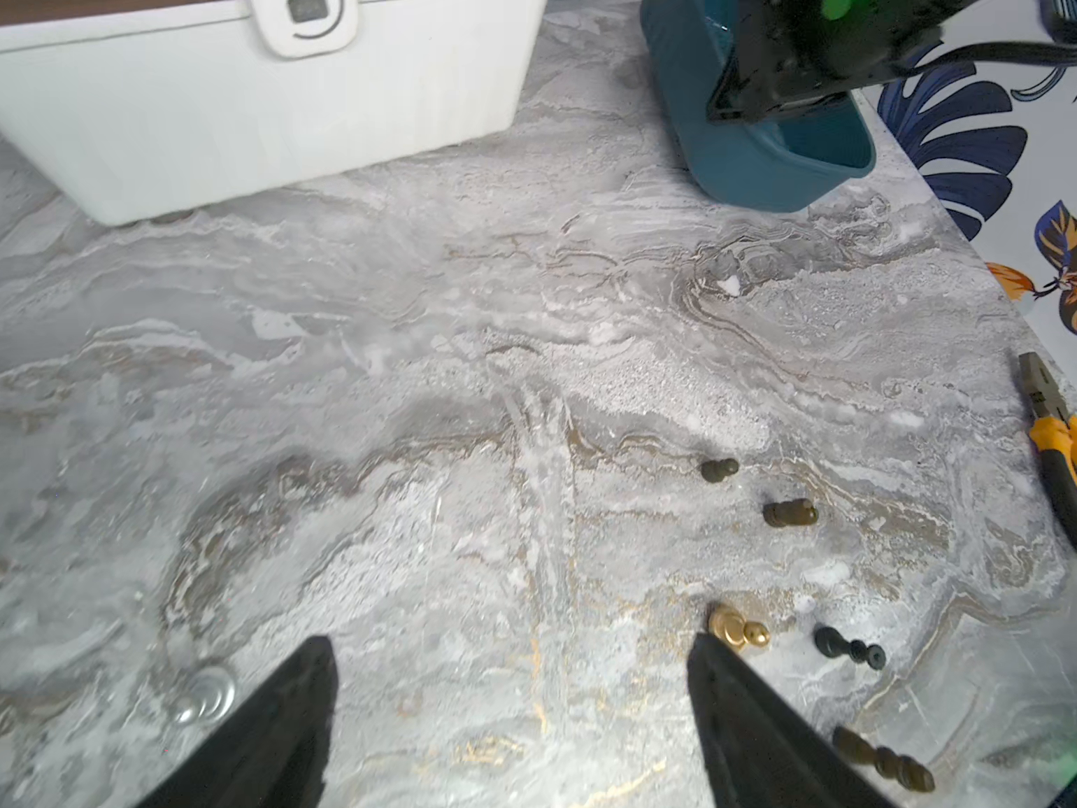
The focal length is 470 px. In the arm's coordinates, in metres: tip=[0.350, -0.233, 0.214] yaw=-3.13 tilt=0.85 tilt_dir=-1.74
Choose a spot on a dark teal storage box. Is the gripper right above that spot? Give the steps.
Dark teal storage box: at (771, 164)
Going straight down, the gripper lands at: (448, 614)
Error right in the image ≈ 0.222 m
Error up in the image ≈ 0.289 m
Image right, in the arm's axes = (cos(yaw), sin(yaw)) = (cos(-3.13), sin(-3.13)) = (-1.000, -0.012)
Image up, in the arm's axes = (-sin(yaw), cos(yaw)) = (0.012, -1.000)
Move = error right × image right + error up × image up = 0.222 × (-1.000, -0.012) + 0.289 × (0.012, -1.000) = (-0.219, -0.292) m
Goal = tip + move = (0.350, -0.233) + (-0.219, -0.292) = (0.131, -0.525) m
Distance to move = √((-0.219)² + (-0.292)²) = 0.365 m
Lined up (within 0.02 m)? 0.365 ≥ 0.02, so no
